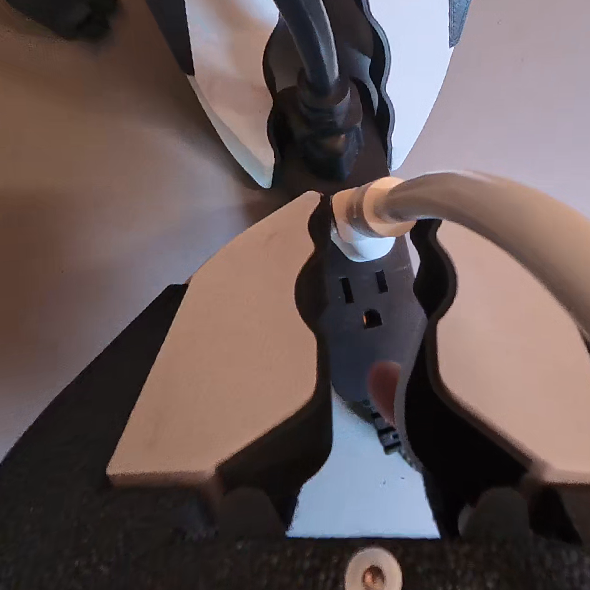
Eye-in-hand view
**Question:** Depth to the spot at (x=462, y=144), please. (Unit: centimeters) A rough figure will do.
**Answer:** About 20 cm

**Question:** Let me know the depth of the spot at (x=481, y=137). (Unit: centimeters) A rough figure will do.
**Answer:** About 20 cm

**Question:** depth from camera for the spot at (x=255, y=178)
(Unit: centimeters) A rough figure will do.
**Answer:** About 19 cm

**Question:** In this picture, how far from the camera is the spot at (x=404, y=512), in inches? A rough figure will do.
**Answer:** About 8 in

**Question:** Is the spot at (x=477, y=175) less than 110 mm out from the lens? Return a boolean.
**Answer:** True

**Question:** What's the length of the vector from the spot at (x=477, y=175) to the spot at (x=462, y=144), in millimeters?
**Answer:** About 151 mm

